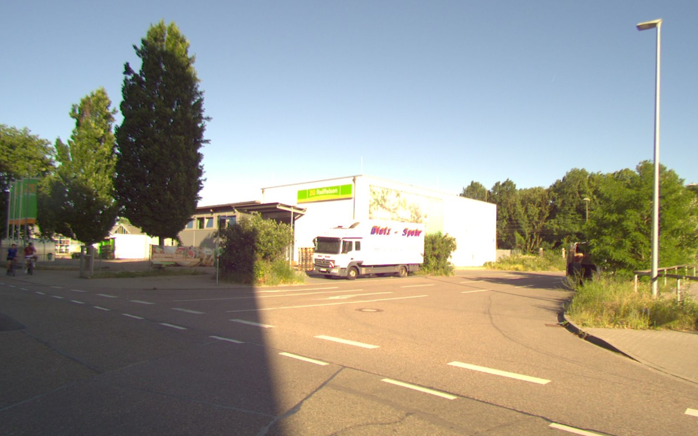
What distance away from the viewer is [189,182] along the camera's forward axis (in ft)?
91.4

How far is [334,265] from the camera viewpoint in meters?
25.9

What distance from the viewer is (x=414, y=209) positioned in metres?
44.4

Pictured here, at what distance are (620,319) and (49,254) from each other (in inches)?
2209

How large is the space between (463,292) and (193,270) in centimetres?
1606

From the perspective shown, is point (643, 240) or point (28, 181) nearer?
point (643, 240)

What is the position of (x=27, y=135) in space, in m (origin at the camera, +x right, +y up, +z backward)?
(-30.00, 7.45, -44.32)

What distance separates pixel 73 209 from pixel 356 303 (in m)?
27.9

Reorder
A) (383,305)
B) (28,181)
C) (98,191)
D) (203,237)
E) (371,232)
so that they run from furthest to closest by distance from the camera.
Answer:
1. (203,237)
2. (28,181)
3. (98,191)
4. (371,232)
5. (383,305)

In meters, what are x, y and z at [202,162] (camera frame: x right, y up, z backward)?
(-9.19, 3.33, -29.13)

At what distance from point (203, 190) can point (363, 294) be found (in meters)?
14.1

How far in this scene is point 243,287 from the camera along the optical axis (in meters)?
22.5

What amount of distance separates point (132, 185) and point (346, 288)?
13.1m

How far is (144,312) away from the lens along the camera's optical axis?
12142 millimetres

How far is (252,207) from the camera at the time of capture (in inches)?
1941

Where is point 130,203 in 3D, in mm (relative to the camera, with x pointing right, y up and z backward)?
(-12254, 757, -26238)

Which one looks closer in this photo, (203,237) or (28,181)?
(28,181)

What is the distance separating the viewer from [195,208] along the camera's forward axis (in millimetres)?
28153

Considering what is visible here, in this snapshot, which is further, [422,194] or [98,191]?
[422,194]

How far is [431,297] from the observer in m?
19.5

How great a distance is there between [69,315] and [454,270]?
89.3 feet

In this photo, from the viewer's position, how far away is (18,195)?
39149 mm

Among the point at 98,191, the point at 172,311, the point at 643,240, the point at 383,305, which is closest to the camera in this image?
the point at 172,311
